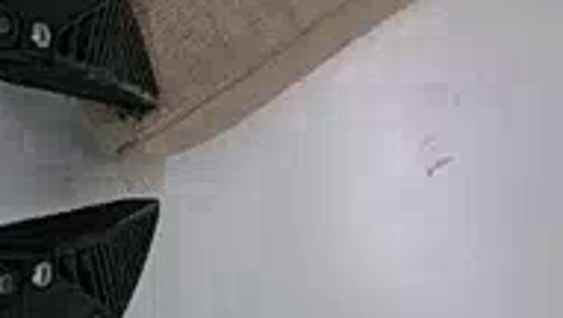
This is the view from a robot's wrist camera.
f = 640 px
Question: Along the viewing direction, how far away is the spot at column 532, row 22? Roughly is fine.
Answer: 0.32 meters

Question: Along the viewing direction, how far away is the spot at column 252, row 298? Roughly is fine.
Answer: 0.26 meters

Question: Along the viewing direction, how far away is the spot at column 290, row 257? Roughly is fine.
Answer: 0.27 meters

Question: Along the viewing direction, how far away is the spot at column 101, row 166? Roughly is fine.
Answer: 0.23 meters

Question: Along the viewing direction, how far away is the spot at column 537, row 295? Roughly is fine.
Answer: 0.35 meters

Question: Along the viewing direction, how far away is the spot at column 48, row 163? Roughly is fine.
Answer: 0.21 meters

